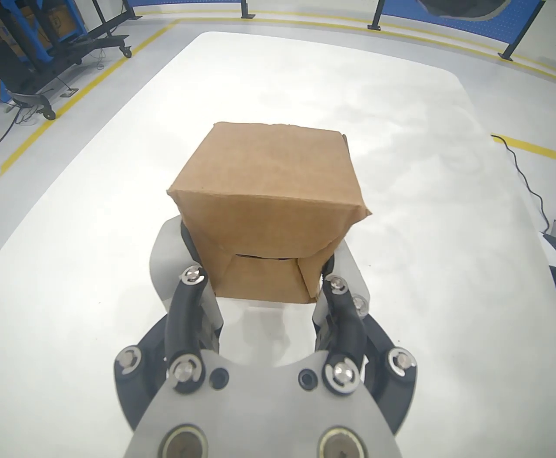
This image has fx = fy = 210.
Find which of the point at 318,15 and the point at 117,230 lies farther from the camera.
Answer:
point at 318,15
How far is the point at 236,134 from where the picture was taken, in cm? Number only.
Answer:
11.9
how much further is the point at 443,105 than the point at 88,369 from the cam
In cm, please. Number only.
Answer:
19.5
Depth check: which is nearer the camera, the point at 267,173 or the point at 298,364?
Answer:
point at 298,364
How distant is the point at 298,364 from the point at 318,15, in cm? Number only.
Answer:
320.6
